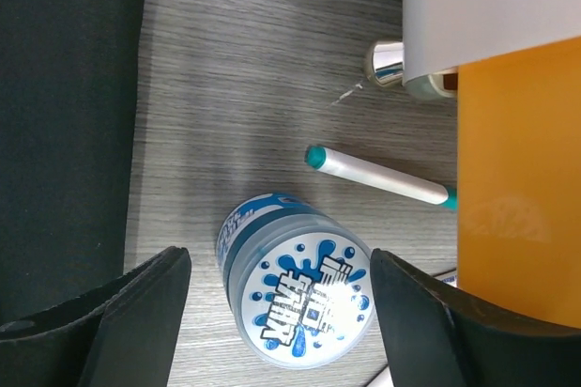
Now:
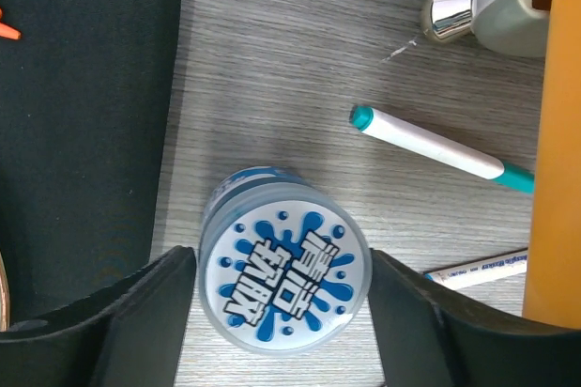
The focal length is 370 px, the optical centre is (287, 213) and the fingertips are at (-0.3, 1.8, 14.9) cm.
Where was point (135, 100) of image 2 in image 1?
[98, 160]
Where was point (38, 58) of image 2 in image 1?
out of view
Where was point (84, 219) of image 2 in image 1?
[54, 273]
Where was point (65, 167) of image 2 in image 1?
[32, 225]
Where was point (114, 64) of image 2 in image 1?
[75, 127]
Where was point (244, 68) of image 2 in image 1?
[203, 117]
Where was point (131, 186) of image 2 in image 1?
[99, 239]
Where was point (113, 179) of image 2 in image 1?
[80, 235]
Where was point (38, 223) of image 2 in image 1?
[7, 280]
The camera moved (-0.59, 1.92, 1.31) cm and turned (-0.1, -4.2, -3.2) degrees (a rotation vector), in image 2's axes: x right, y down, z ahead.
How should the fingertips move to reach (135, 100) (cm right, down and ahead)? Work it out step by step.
Match in image 1: (98, 160)
Lens distortion: small
With the camera's turn undone = (98, 160) rotated by (0.1, 4.2, 3.2) degrees = (134, 152)
Disparity in y = 152 - 100 = 52 px
Pixels from centre = 152 - 213 = -61 px
Depth = (focal length × move down - pixels from centre × move ahead) / disparity = (370 × 1.92 - (-61) × 1.31) / 52 = (710.4 - (-79.91)) / 52 = 790.31 / 52 = 15.2 cm
Right of the camera = (x - centre x) × depth / focal length = (135 - 287) × 15.2 / 370 = -6.2 cm
Down from the camera = (y - centre y) × depth / focal length = (100 - 213) × 15.2 / 370 = -4.6 cm
From the fingertips = (right, down, depth) - fingertips = (-6.2, -4.6, 15.2) - (-0.3, 1.8, 14.9) = (-5.9, -6.4, 0.3) cm
Is that point where the fingertips would close? no
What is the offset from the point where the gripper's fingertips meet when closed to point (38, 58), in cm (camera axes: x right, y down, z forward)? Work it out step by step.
Match in image 1: out of view, so can't triangulate
Estimated depth ≈ 15.3 cm
Right of the camera = (x - centre x) × depth / focal length = (38 - 287) × 15.3 / 370 = -10.3 cm
Down from the camera = (y - centre y) × depth / focal length = (58 - 213) × 15.3 / 370 = -6.4 cm
From the fingertips = (right, down, depth) - fingertips = (-10.3, -6.4, 15.3) - (-0.3, 1.8, 14.9) = (-10.0, -8.2, 0.4) cm
Is that point where the fingertips would close? no
